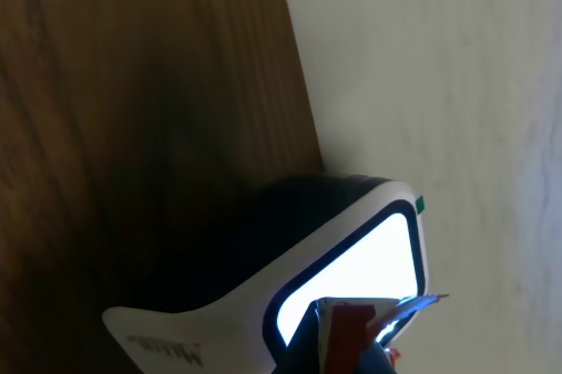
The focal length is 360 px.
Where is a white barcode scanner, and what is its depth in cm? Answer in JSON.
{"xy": [323, 241], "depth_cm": 13.4}
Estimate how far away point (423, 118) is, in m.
0.212
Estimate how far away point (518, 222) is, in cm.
21.4
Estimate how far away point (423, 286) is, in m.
0.184
